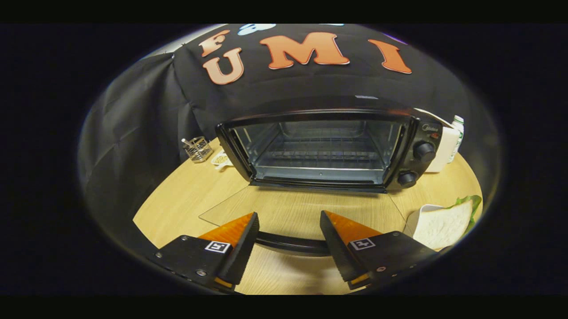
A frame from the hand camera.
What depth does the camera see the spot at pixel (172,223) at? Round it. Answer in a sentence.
In camera coordinates, the spot at pixel (172,223) has a depth of 0.30 meters.
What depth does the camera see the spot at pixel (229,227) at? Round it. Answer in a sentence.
In camera coordinates, the spot at pixel (229,227) has a depth of 0.11 meters.
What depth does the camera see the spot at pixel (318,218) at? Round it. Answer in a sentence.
In camera coordinates, the spot at pixel (318,218) has a depth of 0.25 meters.
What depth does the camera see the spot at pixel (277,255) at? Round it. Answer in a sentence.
In camera coordinates, the spot at pixel (277,255) has a depth of 0.20 meters.
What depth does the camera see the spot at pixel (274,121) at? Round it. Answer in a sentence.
In camera coordinates, the spot at pixel (274,121) has a depth of 0.19 meters.
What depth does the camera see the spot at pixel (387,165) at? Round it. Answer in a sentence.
In camera coordinates, the spot at pixel (387,165) has a depth of 0.20 meters.
